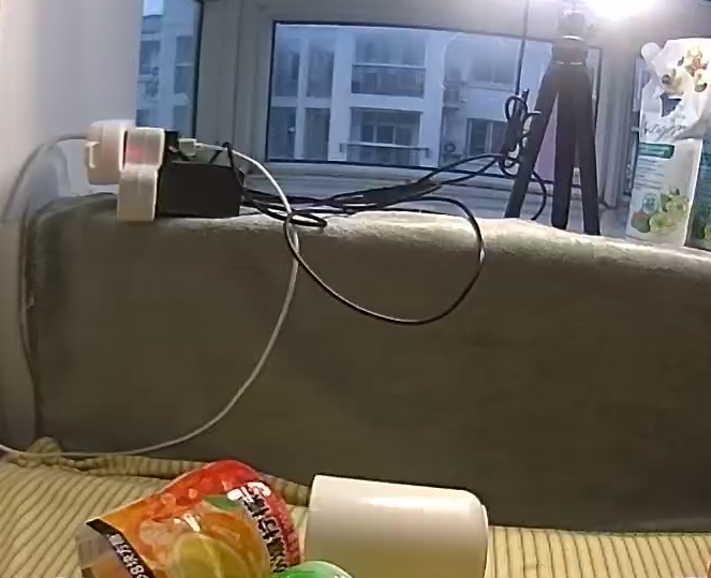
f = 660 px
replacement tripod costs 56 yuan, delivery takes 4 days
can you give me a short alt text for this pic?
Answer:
a fruit-printed package and a cream cylinder lie in front of a grey ledge with cables and a tripod by a window.
Who's farther from the camera here, the spot at pixel (282, 203) or the orange-and-red fruit cup @ (192, 544)? Reply in plain English.
Answer:
The spot at pixel (282, 203) is the farther one.
What's the straight distance from the spot at pixel (282, 203) over to the orange-and-red fruit cup @ (192, 544)? A rough figure will do. Reply in plain English.
Answer:
It's about 294 millimeters.
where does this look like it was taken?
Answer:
indoors, beside a window
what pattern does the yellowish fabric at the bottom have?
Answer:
ribbed stripes
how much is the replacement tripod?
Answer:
56 yuan
